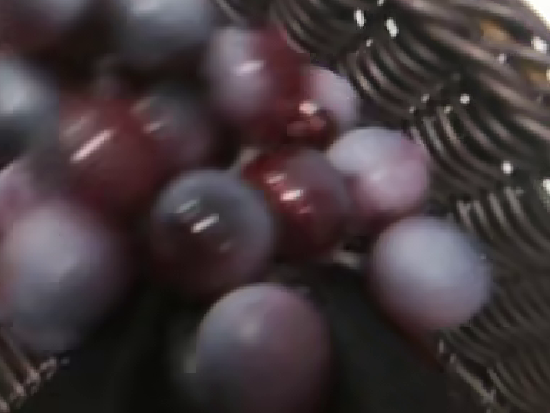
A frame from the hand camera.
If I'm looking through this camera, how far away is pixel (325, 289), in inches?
approx. 4.2 in
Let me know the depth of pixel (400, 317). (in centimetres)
approx. 10.5 cm
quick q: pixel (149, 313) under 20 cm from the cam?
yes
